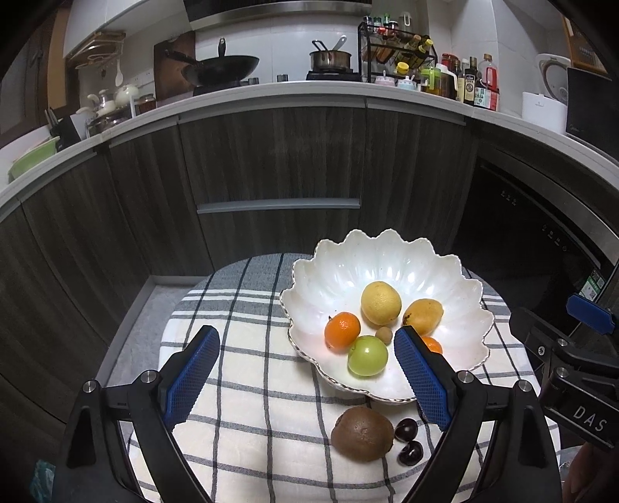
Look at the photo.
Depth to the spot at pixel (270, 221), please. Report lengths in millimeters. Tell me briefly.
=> 830 mm from the camera.
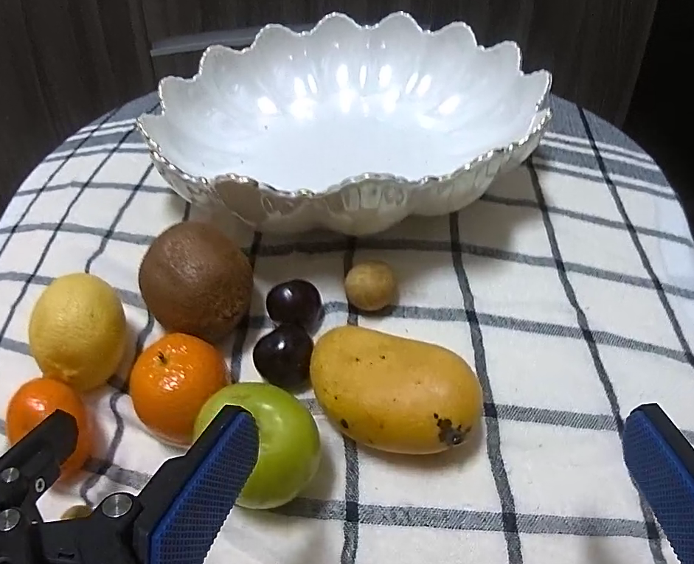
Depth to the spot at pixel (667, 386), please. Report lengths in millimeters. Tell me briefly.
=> 181 mm from the camera.
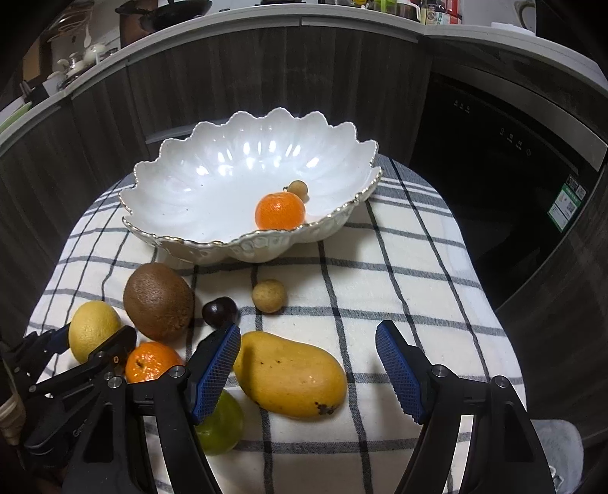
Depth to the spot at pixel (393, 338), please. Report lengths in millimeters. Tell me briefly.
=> 96 mm from the camera.
